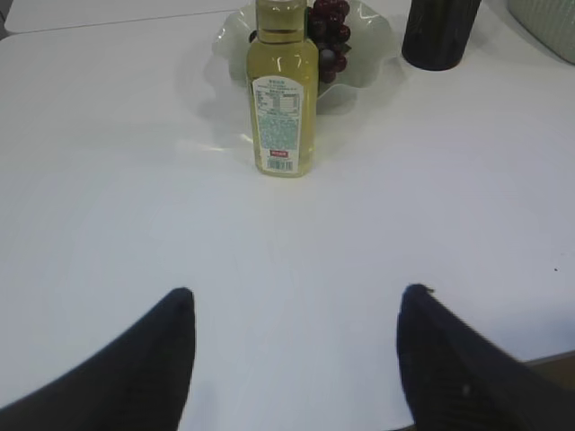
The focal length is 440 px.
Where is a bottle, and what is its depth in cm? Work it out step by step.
Position in the image: (284, 94)
Edges: (248, 88), (318, 88)
Span in pixels = 318 − 248 = 70 px
Physical span ≈ 6.2 cm
Depth = focal length × physical span ÷ span in pixels = 440 × 6.2 ÷ 70 = 39.0 cm
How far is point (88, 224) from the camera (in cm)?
43.0
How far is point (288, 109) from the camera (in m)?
0.390
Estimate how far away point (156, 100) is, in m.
0.545
